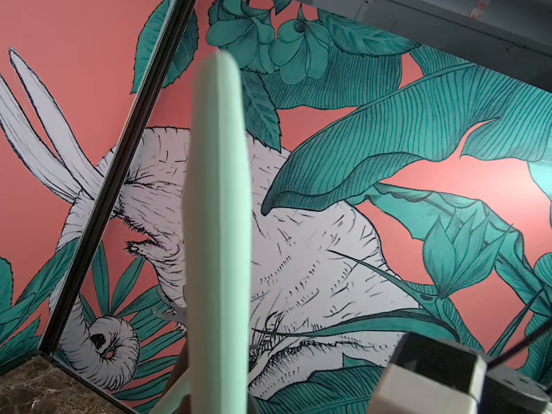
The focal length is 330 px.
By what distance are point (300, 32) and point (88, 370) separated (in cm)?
92.1

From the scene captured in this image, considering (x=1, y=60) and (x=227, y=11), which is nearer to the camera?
(x=1, y=60)

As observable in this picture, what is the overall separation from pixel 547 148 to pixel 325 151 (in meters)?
0.422

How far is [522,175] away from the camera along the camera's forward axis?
76.0cm

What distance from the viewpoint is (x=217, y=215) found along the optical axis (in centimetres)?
5.4

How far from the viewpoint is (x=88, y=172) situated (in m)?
0.682

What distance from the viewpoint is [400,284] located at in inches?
29.66

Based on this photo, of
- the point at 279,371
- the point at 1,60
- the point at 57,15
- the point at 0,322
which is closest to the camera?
the point at 1,60

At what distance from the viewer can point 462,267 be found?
75.5 cm

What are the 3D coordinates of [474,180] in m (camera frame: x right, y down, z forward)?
(0.394, -0.048, 0.759)

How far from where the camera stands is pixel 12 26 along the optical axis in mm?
409

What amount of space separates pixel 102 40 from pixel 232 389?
69.4cm

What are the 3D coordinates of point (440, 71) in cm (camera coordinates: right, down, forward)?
(32.7, -25.7, 76.3)

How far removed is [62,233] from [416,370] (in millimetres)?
747

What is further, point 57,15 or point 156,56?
point 156,56

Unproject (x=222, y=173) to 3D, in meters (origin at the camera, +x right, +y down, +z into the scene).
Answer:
(-0.009, -0.005, 0.054)

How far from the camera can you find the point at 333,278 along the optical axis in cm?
75.4

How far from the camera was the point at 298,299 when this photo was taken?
2.471 feet

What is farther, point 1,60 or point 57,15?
point 57,15

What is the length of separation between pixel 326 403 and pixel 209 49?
0.808 m

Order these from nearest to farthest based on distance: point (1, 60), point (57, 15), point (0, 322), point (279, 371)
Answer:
point (1, 60)
point (57, 15)
point (0, 322)
point (279, 371)

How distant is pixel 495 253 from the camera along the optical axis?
2.479 feet

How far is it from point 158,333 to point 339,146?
59.0 centimetres
